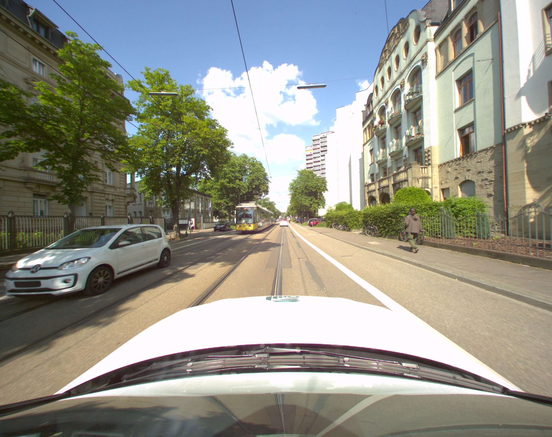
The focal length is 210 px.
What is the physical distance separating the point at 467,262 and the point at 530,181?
347 inches

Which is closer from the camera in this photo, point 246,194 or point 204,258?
point 204,258

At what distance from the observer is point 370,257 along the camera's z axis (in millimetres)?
7800

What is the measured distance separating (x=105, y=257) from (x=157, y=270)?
2.02 metres

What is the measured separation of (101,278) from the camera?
14.7 ft

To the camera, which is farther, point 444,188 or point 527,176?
point 444,188

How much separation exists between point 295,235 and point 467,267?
14.6 metres

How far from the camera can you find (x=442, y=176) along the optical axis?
633 inches

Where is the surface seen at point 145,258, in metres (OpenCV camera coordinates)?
(-3.85, 1.16, 5.92)

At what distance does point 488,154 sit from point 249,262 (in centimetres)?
1543

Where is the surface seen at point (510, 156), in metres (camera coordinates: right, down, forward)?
(12.34, -3.22, 11.06)

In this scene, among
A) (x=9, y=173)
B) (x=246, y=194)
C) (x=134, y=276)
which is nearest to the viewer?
(x=134, y=276)

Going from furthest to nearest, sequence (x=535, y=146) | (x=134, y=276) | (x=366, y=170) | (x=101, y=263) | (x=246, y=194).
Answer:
(x=246, y=194)
(x=366, y=170)
(x=535, y=146)
(x=134, y=276)
(x=101, y=263)

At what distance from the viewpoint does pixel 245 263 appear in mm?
7210

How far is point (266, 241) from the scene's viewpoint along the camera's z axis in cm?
1433

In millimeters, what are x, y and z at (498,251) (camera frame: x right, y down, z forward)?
(6514, 996, 6164)

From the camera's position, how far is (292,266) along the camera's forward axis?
22.0 ft

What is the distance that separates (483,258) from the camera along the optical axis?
6390mm

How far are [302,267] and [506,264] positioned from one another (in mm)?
5500

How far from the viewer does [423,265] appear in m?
6.05

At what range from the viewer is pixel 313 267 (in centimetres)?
637

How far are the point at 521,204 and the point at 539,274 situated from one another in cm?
893

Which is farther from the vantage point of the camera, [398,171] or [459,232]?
[398,171]
